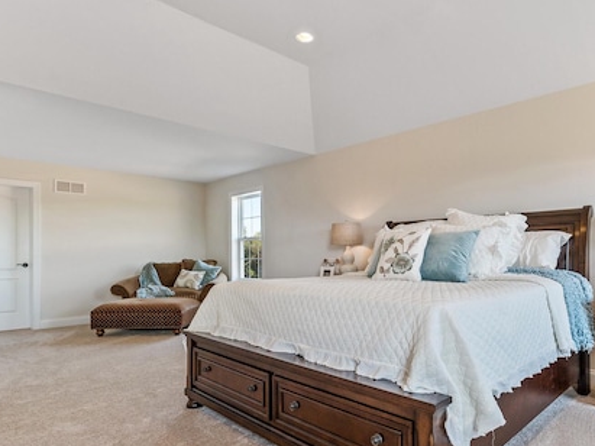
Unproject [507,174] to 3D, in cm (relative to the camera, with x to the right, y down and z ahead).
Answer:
(187, -43, 327)

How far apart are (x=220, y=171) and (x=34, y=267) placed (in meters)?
2.85

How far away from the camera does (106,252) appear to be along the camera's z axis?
6.57 m

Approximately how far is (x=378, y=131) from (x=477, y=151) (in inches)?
47.0

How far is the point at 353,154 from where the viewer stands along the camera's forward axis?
15.7 ft

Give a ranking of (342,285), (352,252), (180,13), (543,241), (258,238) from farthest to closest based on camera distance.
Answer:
(258,238) → (352,252) → (180,13) → (543,241) → (342,285)

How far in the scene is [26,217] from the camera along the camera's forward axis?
241 inches

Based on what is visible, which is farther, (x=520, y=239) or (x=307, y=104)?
(x=307, y=104)

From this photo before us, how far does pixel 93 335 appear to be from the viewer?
17.7 ft

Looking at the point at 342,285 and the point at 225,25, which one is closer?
the point at 342,285

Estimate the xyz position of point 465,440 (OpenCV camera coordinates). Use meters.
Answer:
(0.62, 0.80, 1.32)

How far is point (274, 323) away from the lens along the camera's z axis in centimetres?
221

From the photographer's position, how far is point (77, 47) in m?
3.29

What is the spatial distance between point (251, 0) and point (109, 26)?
106 centimetres

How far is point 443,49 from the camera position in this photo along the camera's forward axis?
3.25m

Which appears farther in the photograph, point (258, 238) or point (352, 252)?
point (258, 238)

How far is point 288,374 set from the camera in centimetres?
195

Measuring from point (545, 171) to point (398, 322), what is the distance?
7.72 feet

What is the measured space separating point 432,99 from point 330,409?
3.05 meters

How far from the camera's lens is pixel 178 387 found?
124 inches

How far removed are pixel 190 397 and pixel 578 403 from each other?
2667 millimetres

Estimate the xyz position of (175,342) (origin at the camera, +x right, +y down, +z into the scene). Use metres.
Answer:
(-1.37, 1.41, 4.76)

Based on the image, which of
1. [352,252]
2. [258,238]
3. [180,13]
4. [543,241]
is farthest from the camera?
[258,238]
